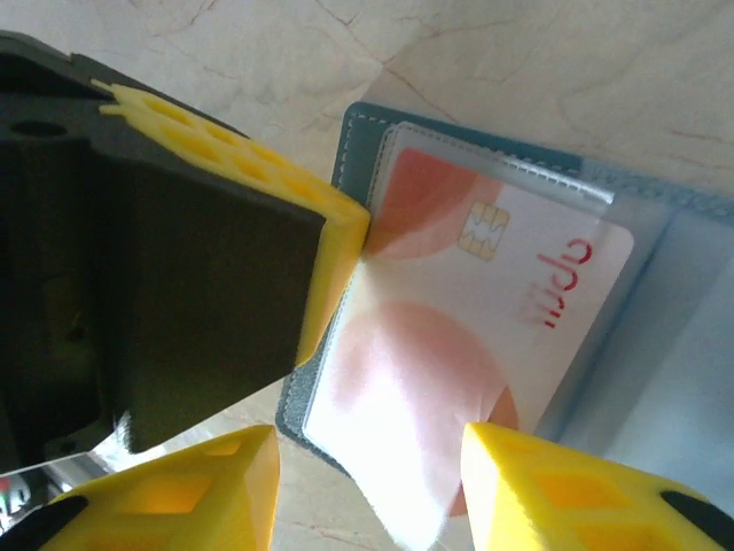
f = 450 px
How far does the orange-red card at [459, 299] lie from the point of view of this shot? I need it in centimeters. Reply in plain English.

10.3 centimetres or so.

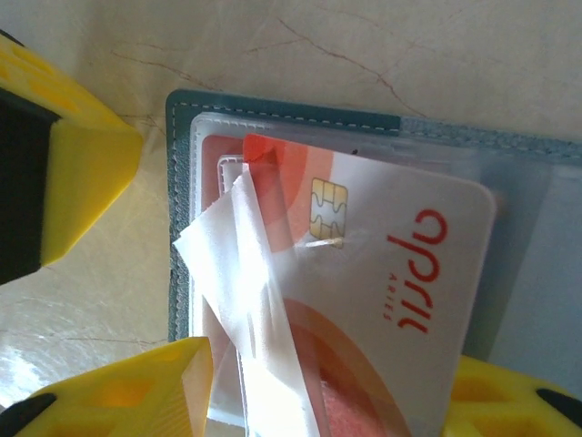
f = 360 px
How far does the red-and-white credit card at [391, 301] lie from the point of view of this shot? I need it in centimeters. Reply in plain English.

5.7 centimetres or so.

